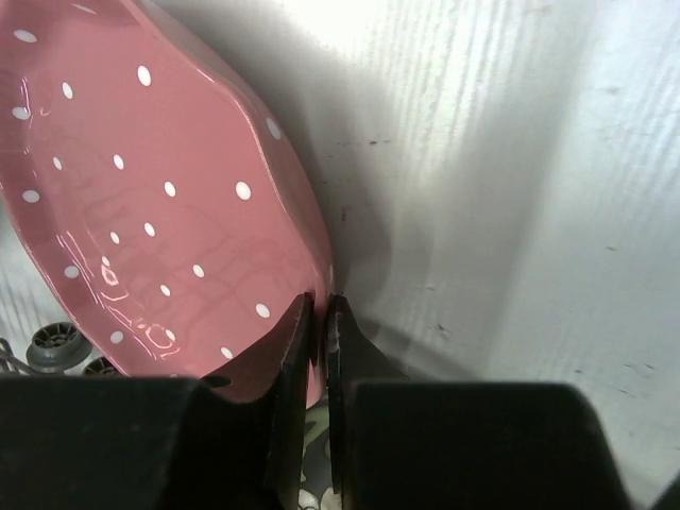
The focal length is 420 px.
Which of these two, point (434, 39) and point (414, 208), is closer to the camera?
point (434, 39)

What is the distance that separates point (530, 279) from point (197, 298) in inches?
5.13

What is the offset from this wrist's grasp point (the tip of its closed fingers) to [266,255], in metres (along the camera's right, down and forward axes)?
(-0.020, -0.019, 0.001)

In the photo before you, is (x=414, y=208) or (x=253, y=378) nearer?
(x=253, y=378)

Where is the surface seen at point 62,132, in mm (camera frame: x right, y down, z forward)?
(-122, -56, 180)

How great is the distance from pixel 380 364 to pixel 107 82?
149 millimetres

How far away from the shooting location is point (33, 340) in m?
0.257

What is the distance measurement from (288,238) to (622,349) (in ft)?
0.362

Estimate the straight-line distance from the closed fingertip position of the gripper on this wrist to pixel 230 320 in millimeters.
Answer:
47

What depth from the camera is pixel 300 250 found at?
139 millimetres

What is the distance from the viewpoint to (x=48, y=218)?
0.203 metres

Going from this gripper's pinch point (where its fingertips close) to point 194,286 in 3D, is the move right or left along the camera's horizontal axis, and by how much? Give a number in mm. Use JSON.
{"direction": "left", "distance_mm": 55}

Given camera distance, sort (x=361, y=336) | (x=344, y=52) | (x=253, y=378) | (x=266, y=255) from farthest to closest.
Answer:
(x=266, y=255) → (x=344, y=52) → (x=361, y=336) → (x=253, y=378)

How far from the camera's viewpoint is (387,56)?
122 millimetres

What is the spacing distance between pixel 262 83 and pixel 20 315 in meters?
0.304

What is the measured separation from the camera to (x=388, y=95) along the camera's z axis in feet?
0.414

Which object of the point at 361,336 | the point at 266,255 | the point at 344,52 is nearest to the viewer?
the point at 361,336

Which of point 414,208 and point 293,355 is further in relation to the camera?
point 414,208

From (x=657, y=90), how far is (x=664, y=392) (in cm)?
8.8

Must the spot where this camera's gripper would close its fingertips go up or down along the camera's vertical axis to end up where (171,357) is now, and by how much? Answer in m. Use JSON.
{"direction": "down", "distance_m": 0.030}

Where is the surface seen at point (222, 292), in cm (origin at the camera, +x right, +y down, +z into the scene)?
(-4.8, 1.3, 16.9)

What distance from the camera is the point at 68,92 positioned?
16.8 centimetres

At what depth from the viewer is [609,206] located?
0.112 meters

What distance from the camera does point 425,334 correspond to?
0.156 metres

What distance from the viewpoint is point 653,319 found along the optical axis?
118 millimetres

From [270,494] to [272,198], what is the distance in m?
0.090

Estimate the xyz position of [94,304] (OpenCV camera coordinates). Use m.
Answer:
(-0.124, 0.022, 0.208)
